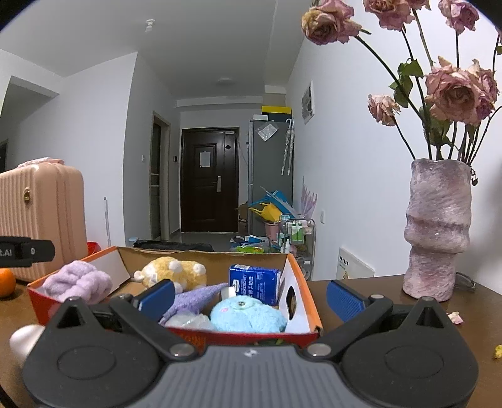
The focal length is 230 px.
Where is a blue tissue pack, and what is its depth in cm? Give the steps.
Pixel: (254, 284)
Endpoints: (228, 282), (278, 287)
Span in pixels = √((278 - 228)² + (287 - 282)²) = 50 px
True span ≈ 7.5 cm
Depth = focal length × true span / span in pixels = 230 × 7.5 / 50 = 34.5 cm
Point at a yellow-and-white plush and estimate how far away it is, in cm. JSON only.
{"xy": [172, 270], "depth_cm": 27.5}
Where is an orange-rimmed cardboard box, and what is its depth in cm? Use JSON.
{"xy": [301, 284], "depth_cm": 25.8}
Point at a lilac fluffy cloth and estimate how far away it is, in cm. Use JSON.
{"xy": [77, 281], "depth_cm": 20.9}
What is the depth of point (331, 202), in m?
1.51
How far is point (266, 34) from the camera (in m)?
2.00
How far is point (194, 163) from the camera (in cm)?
449.3
